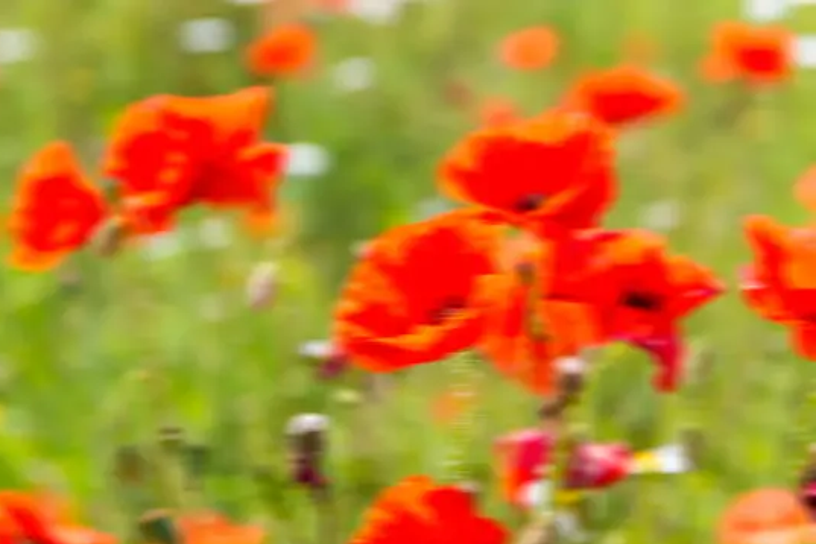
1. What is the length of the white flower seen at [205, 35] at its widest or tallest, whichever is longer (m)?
0.04 metres
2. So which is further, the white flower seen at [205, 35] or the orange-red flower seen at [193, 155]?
The white flower
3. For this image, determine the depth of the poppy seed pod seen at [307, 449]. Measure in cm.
75 centimetres
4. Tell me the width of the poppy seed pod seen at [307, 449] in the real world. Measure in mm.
12 millimetres
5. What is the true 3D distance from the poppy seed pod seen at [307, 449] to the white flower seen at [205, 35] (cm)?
85 centimetres
